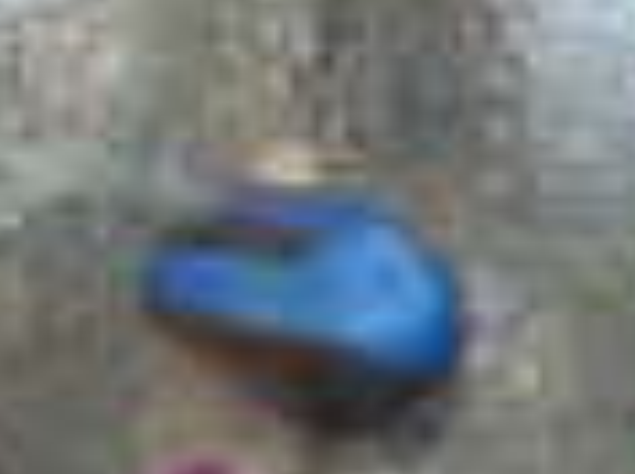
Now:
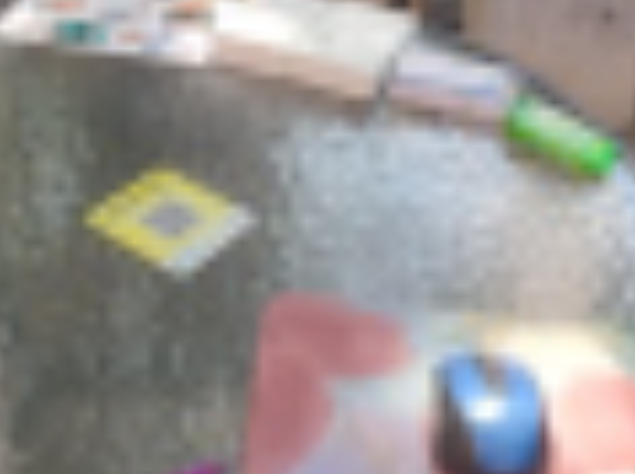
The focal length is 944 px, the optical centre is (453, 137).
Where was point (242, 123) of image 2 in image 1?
out of view
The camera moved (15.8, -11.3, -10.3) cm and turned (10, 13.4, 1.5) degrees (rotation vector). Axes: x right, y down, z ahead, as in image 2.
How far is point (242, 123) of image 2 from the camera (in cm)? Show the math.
Same point in image 1: out of view, so can't triangulate
Depth by eye ≈ 72.3 cm
